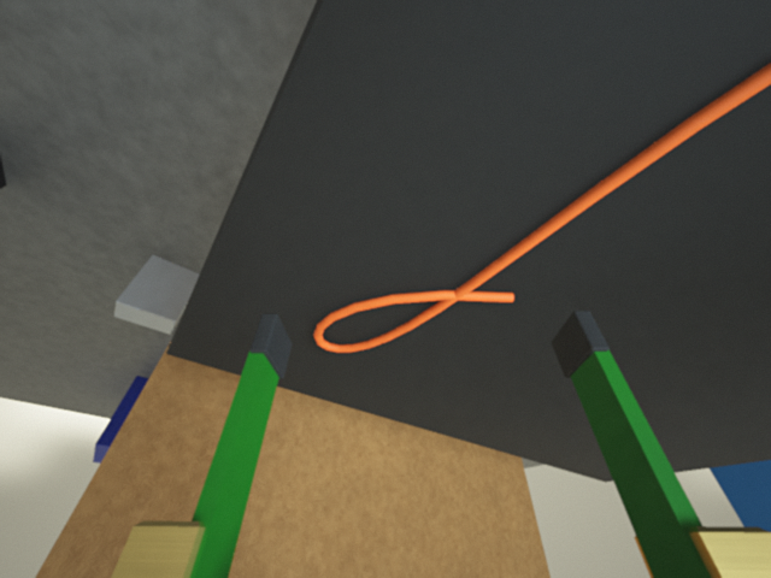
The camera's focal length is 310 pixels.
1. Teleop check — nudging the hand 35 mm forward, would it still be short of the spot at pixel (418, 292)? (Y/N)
Y
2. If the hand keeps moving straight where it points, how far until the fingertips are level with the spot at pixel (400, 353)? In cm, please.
6.8 cm
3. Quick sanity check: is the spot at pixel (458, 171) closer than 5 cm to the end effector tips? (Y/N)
N
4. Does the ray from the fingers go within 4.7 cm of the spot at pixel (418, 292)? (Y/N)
N
